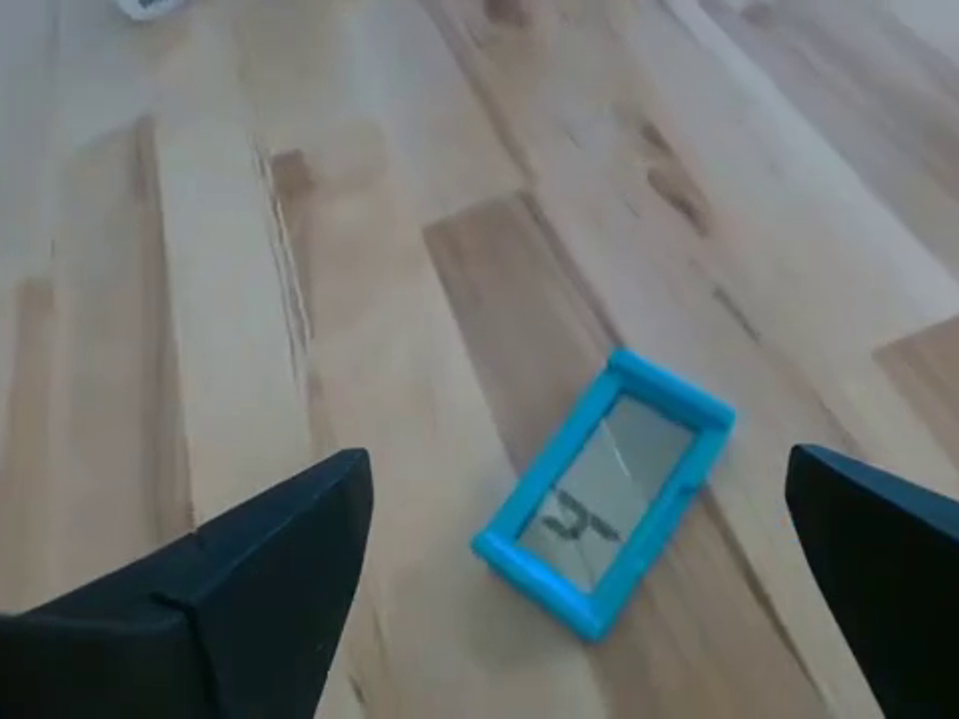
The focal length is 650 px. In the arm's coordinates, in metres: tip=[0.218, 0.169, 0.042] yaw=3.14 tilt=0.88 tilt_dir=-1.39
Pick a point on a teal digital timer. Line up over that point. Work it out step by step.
Teal digital timer: pixel (588, 518)
Where the gripper would land: (621, 536)
Error right in the image ≈ -0.009 m
Error up in the image ≈ 0.007 m
Image right, in the arm's axes = (cos(yaw), sin(yaw)) = (cos(3.14), sin(3.14)) = (-1.000, 0.002)
Image up, in the arm's axes = (-sin(yaw), cos(yaw)) = (-0.002, -1.000)
Move = error right × image right + error up × image up = -0.009 × (-1.000, 0.002) + 0.007 × (-0.002, -1.000) = (0.009, -0.007) m
New position = tip + move = (0.218, 0.169) + (0.009, -0.007) = (0.227, 0.162) m
Length of the move = √(0.009² + (-0.007)²) = 0.011 m
Lined up already (within 0.02 m)? 0.011 < 0.02, so yes
